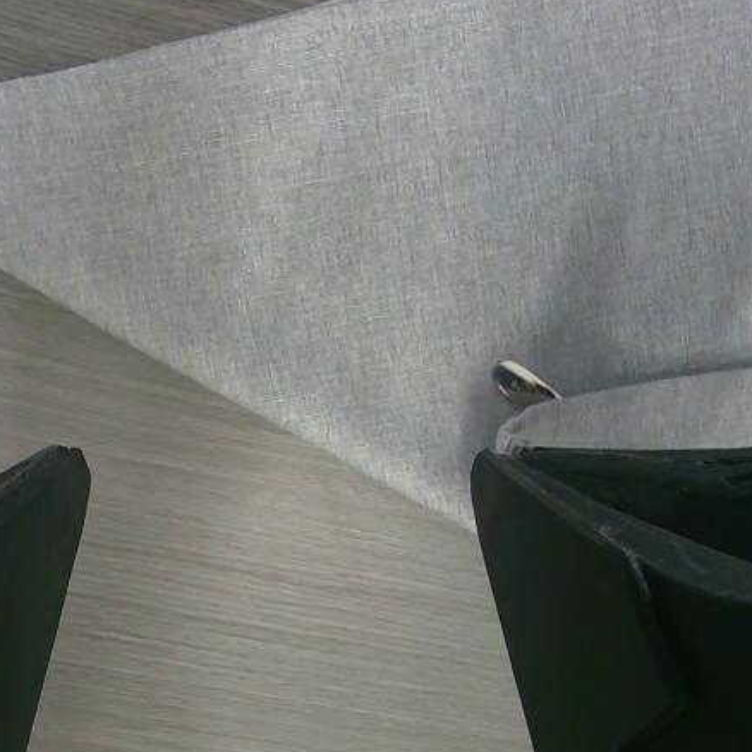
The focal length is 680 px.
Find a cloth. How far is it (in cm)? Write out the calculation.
Pixel: (335, 206)
Edges: (292, 14), (385, 484)
Span in pixels = sqrt((385 - 292)**2 + (484 - 14)**2) = 479 px
True span ~ 18.9 cm
Distance from the camera = focal length * true span / span in pixels = 680 * 18.9 / 479 = 26.8 cm
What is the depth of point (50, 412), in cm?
27.8
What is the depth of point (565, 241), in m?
0.272
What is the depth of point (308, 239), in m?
0.268
